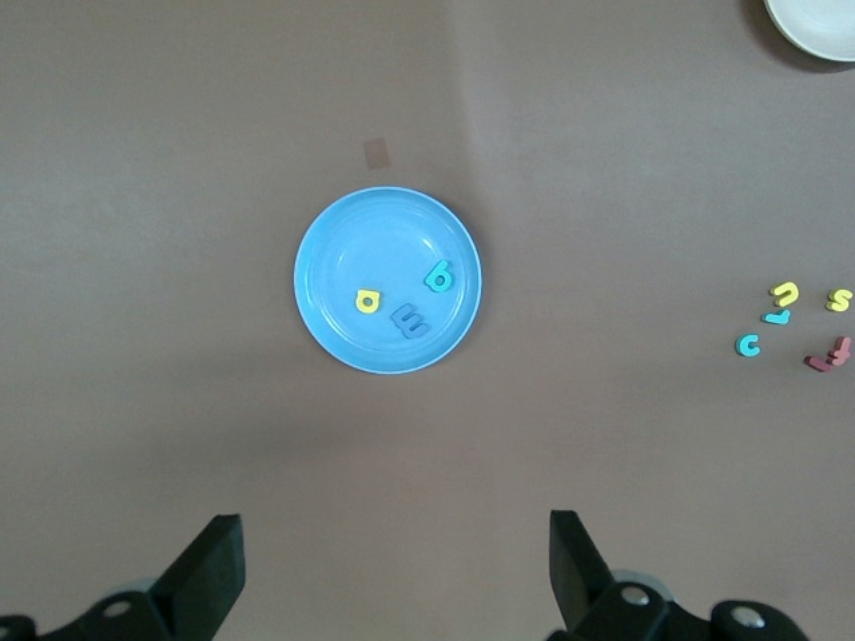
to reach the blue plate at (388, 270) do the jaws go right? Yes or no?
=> No.
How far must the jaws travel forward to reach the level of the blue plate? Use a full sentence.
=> The approach depth from the fingertips to the blue plate is about 40.8 cm.
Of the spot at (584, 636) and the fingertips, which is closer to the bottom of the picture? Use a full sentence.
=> The spot at (584, 636) is closer to the bottom edge than the fingertips.
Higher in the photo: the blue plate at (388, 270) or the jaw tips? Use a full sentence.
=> The blue plate at (388, 270) is higher in the photo.
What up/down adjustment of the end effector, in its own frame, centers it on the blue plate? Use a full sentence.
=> To bring the jaws onto the blue plate vertically in the wrist view, the gripper should travel 8.8 cm up.
